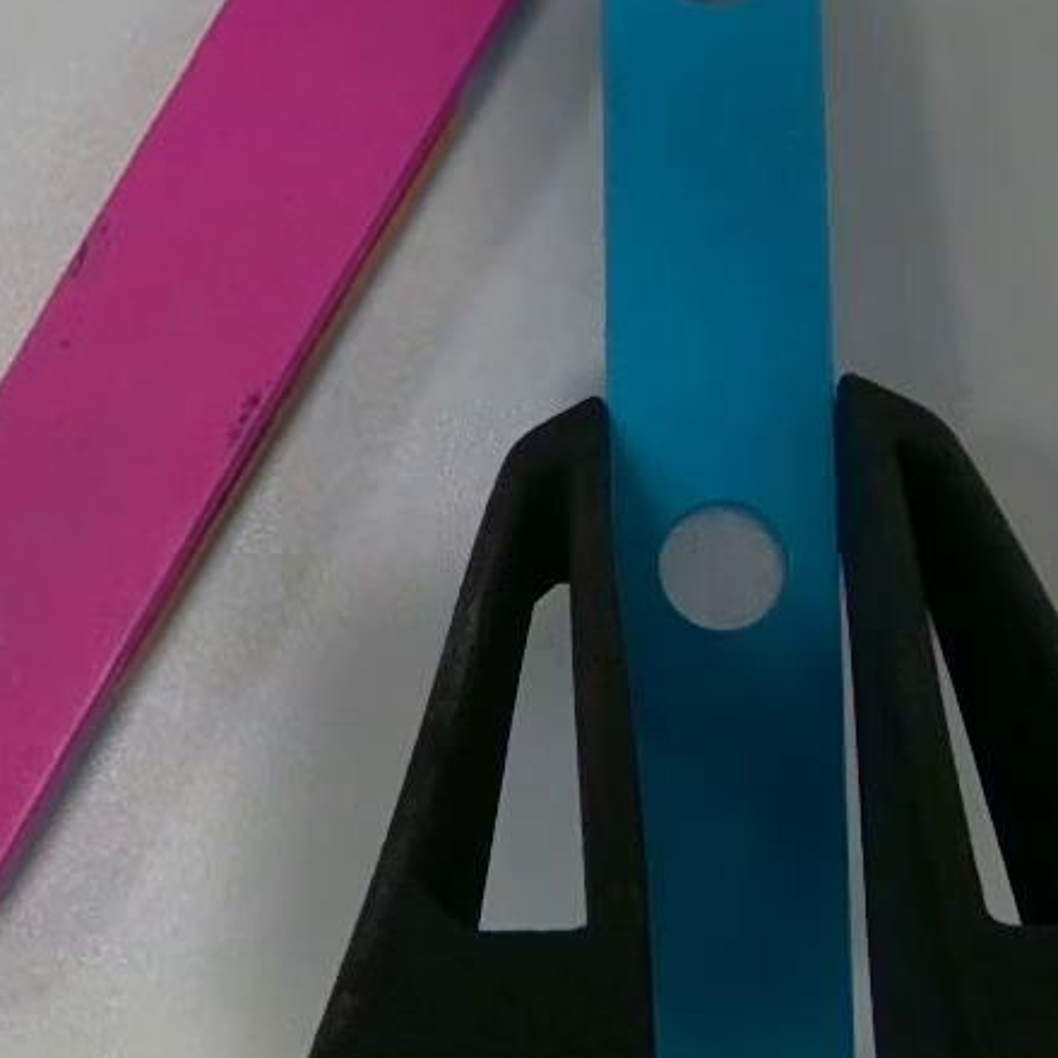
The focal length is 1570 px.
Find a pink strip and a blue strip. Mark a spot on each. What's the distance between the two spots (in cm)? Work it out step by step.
Pink strip: pixel (284, 150), depth ≈ 12.7 cm
Blue strip: pixel (712, 66), depth ≈ 12.8 cm
Offset across the image ≈ 3.5 cm
Depth offset = 12.8 − 12.7 = 0.1 cm
Distance = √(offset across the image² + depth offset²) = √(3.5² + 0.1²) = 3.5 cm
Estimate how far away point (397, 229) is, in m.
0.14
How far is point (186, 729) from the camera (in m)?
0.14
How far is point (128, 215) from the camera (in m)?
0.13
